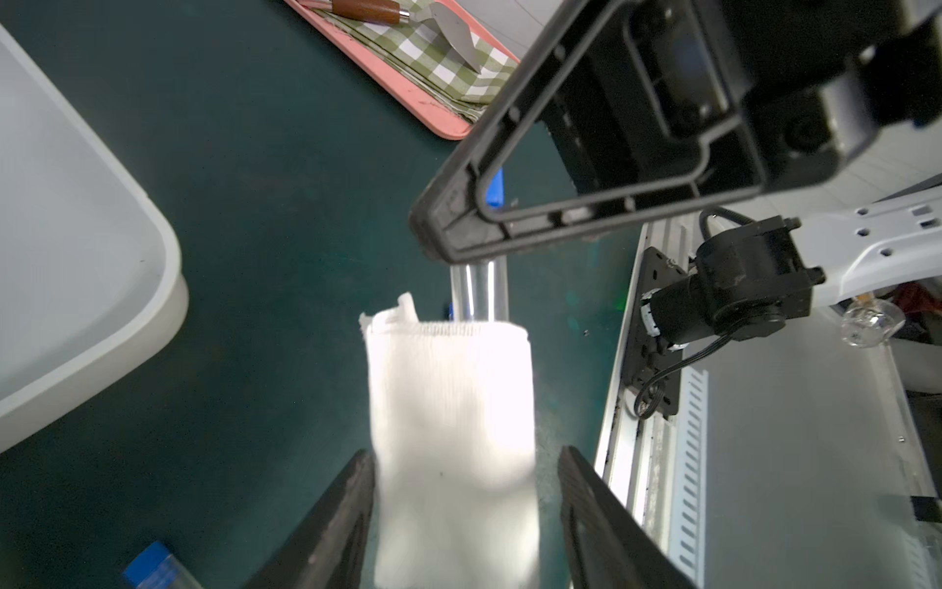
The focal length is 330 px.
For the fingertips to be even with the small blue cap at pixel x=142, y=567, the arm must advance 3 cm.
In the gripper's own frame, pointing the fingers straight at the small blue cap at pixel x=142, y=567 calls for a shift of 17 cm left and 11 cm down.
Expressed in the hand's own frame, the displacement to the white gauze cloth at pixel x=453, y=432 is 0 cm left, 2 cm up and 0 cm back.
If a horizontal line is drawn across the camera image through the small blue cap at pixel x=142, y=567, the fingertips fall above it.
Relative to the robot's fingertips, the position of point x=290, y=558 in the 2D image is lower.
